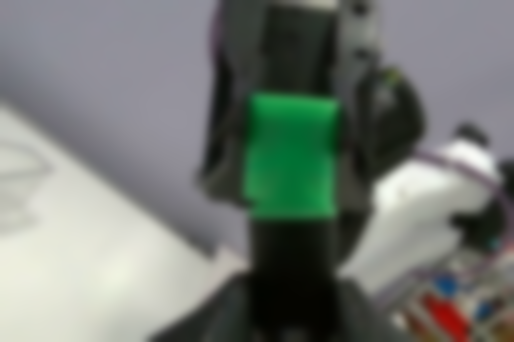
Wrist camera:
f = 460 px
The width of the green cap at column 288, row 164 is 26mm.
